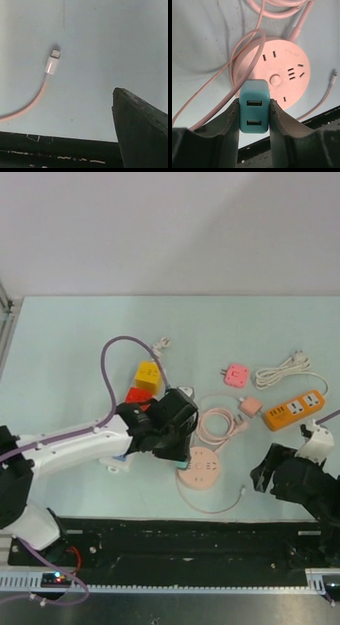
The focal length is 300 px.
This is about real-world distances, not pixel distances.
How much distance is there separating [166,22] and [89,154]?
4.94 inches

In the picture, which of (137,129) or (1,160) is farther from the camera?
(1,160)

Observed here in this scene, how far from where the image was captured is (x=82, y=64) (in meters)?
0.253

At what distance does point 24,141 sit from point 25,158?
16 mm

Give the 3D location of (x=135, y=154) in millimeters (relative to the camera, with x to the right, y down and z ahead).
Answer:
(19, 27, 123)

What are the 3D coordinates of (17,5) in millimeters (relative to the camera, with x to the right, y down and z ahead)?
(-58, -69, 260)

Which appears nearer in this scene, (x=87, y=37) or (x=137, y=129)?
(x=137, y=129)

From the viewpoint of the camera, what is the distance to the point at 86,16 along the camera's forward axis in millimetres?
245

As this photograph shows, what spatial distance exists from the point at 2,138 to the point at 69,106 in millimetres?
80

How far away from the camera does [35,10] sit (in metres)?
0.256

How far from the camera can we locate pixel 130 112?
0.422 feet

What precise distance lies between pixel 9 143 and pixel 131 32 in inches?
6.10

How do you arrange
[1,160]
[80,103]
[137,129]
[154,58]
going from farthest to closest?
[1,160]
[80,103]
[154,58]
[137,129]

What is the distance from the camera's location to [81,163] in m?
0.272

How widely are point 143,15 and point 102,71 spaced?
0.176ft

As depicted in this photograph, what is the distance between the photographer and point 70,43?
253mm

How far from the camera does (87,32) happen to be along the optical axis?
248mm

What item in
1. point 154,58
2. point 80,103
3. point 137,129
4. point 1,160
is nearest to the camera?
point 137,129

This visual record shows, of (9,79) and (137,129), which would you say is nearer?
(137,129)

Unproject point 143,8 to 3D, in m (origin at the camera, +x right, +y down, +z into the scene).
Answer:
(0.044, -0.057, 0.233)

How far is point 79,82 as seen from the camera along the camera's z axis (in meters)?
0.257

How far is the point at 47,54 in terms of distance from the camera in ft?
0.856

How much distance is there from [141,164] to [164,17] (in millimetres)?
143
